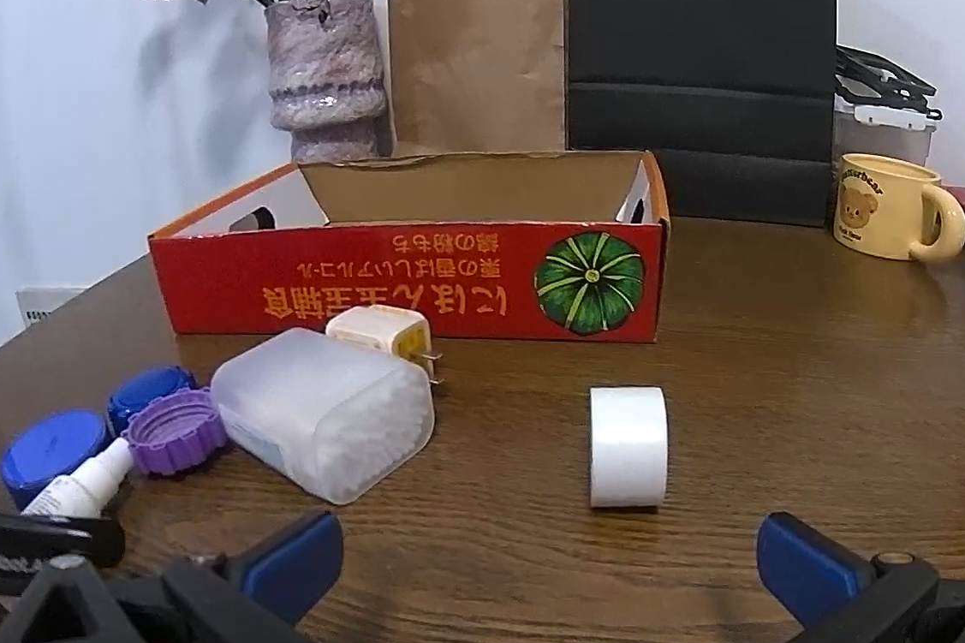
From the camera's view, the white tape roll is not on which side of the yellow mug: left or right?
Right

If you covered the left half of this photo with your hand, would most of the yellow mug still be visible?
Yes

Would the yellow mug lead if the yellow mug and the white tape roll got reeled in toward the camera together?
No

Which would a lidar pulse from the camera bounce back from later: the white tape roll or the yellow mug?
The yellow mug

